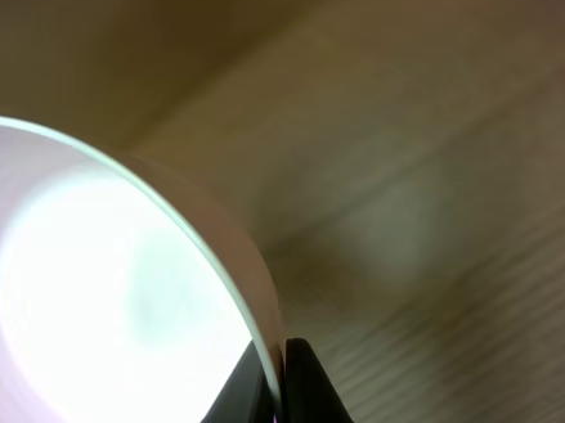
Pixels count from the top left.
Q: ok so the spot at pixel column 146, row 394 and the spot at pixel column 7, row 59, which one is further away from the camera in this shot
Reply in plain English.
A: The spot at pixel column 7, row 59, it's more distant.
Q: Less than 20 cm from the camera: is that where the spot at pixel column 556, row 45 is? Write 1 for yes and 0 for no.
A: 0
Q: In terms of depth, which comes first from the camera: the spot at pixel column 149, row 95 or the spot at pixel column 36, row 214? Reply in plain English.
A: That's the spot at pixel column 36, row 214.
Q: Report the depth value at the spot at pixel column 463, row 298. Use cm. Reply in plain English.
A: Estimated at 30.7 cm.
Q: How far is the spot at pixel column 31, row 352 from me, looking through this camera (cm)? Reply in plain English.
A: That's 15.0 cm.
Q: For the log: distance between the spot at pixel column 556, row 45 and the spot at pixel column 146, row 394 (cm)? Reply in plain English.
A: It comes to 35.5 cm.
